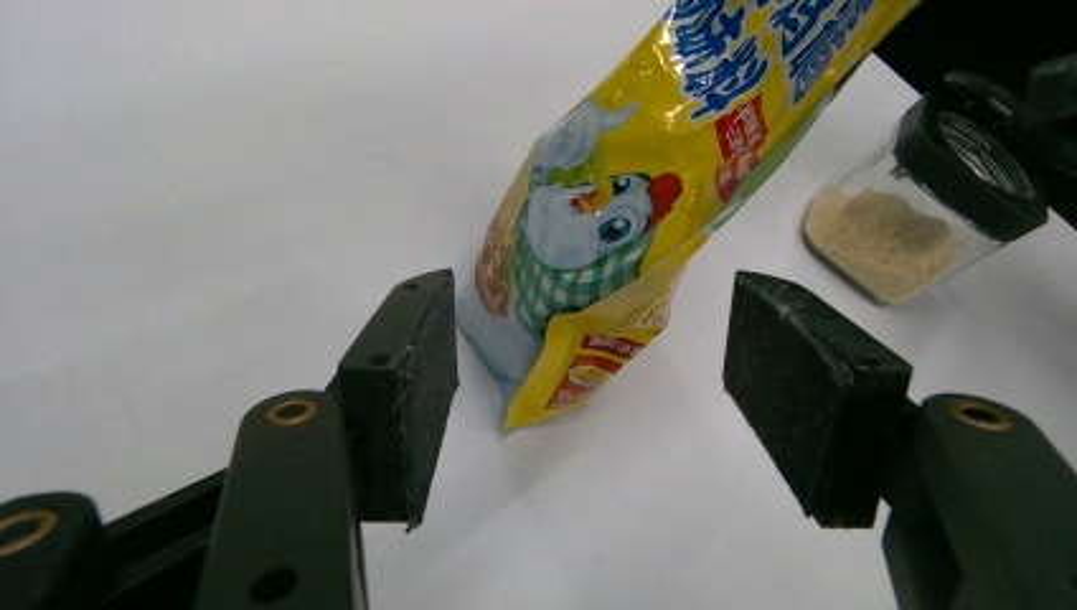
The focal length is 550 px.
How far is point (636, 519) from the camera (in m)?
0.191
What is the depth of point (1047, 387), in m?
0.330
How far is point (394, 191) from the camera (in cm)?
22.5
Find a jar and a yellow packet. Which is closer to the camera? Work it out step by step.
Jar: at (936, 199), depth ≈ 25.8 cm
Yellow packet: at (643, 169), depth ≈ 14.0 cm
Comparison: 14.0 < 25.8
Answer: yellow packet
